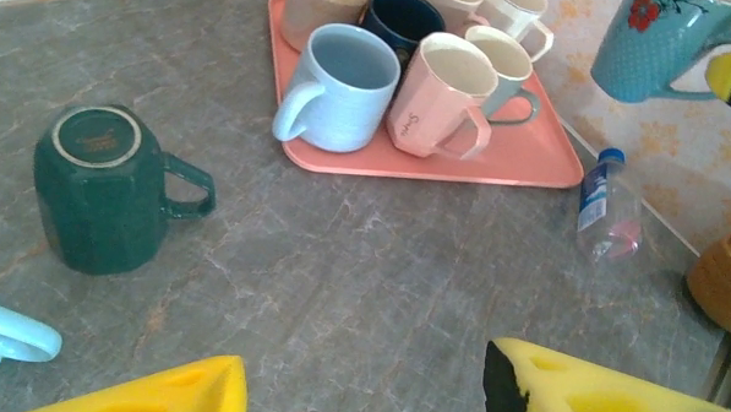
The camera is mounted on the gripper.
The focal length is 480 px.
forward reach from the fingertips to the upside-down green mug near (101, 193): 18 cm
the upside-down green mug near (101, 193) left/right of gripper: left
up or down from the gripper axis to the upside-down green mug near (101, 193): down
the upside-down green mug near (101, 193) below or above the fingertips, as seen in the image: above
